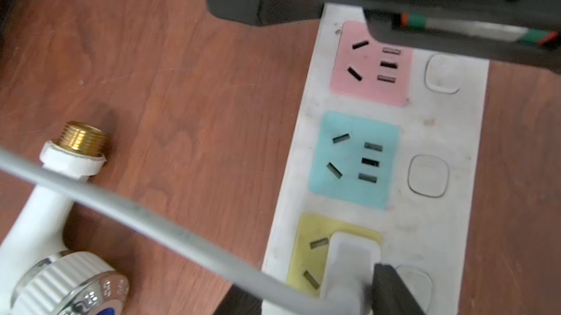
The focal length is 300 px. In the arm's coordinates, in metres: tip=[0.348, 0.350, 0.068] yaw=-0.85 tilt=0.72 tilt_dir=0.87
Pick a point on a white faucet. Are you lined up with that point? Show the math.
White faucet: pixel (42, 246)
Spot straight below the gripper: (330, 280)
Error right in the image ≈ -0.145 m
Error up in the image ≈ 0.003 m
Image right, in the arm's axes = (cos(yaw), sin(yaw)) = (cos(-0.85), sin(-0.85)) = (0.660, -0.751)
Image up, in the arm's axes = (-sin(yaw), cos(yaw)) = (0.751, 0.660)
Move = error right × image right + error up × image up = -0.145 × (0.660, -0.751) + 0.003 × (0.751, 0.660) = (-0.093, 0.111) m
Goal = tip + move = (0.348, 0.350) + (-0.093, 0.111) = (0.255, 0.461) m
Distance to move = √((-0.093)² + 0.111²) = 0.145 m
Lined up (within 0.02 m)? 0.145 ≥ 0.02, so no
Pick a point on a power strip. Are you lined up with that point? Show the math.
Power strip: pixel (438, 132)
Spot straight below the gripper: (330, 280)
Error right in the image ≈ 0.044 m
Error up in the image ≈ 0.052 m
Image right, in the arm's axes = (cos(yaw), sin(yaw)) = (cos(-0.85), sin(-0.85)) = (0.660, -0.751)
Image up, in the arm's axes = (-sin(yaw), cos(yaw)) = (0.751, 0.660)
Move = error right × image right + error up × image up = 0.044 × (0.660, -0.751) + 0.052 × (0.751, 0.660) = (0.068, 0.001) m
Goal = tip + move = (0.348, 0.350) + (0.068, 0.001) = (0.416, 0.351) m
Distance to move = √(0.068² + 0.001²) = 0.068 m
Lined up (within 0.02 m)? 0.068 ≥ 0.02, so no
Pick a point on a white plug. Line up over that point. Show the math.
White plug: pixel (353, 260)
Spot straight below the gripper: (330, 280)
Error right in the image ≈ 0.009 m
Error up in the image ≈ 0.006 m
Image right, in the arm's axes = (cos(yaw), sin(yaw)) = (cos(-0.85), sin(-0.85)) = (0.660, -0.751)
Image up, in the arm's axes = (-sin(yaw), cos(yaw)) = (0.751, 0.660)
Move = error right × image right + error up × image up = 0.009 × (0.660, -0.751) + 0.006 × (0.751, 0.660) = (0.010, -0.003) m
Goal = tip + move = (0.348, 0.350) + (0.010, -0.003) = (0.358, 0.347) m
Distance to move = √(0.010² + (-0.003)²) = 0.010 m
Already lined up (within 0.02 m)? 0.010 < 0.02, so yes
